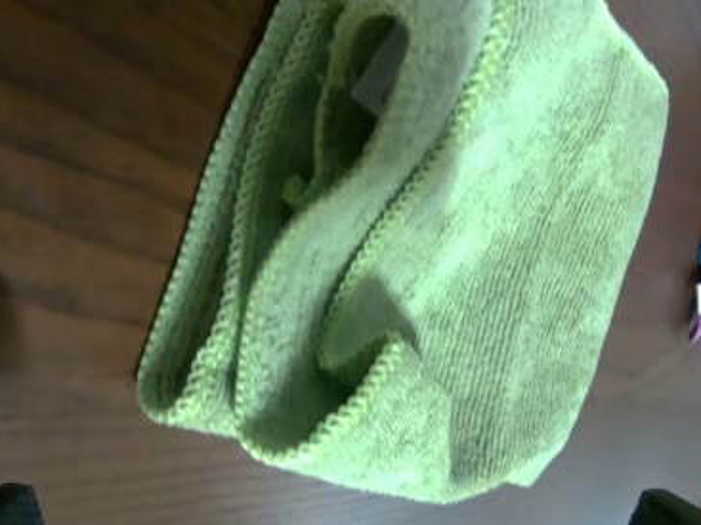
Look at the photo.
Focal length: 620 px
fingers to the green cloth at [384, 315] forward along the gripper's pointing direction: 61 millimeters
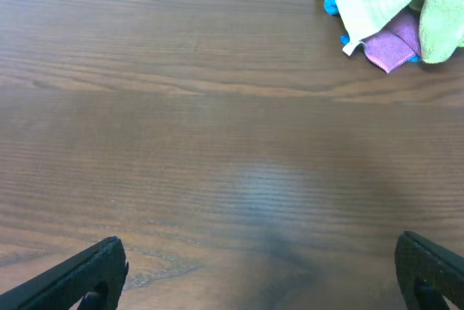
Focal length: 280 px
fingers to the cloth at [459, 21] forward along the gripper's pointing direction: 243 millimeters
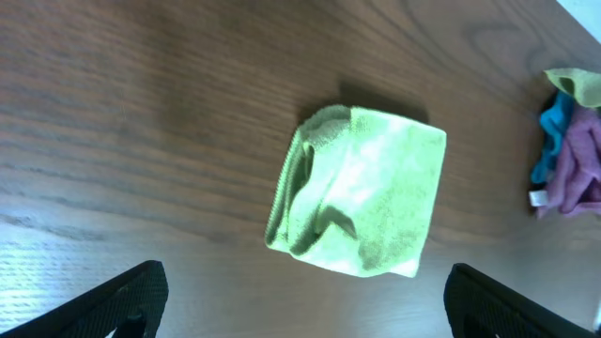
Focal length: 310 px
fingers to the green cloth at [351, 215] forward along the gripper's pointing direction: 146 millimeters
